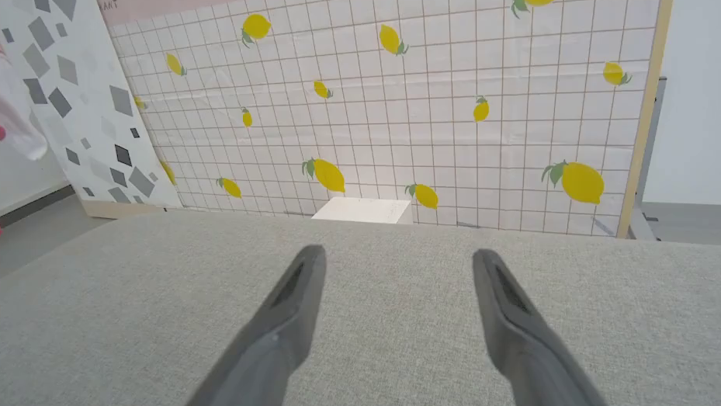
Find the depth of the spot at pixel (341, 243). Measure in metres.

0.369

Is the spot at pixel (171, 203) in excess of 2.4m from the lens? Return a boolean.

False

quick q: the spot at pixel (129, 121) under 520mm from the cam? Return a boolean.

False

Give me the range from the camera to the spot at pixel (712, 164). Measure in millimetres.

793

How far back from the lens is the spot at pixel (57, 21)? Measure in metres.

1.125

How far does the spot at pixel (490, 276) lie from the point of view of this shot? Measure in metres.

0.091

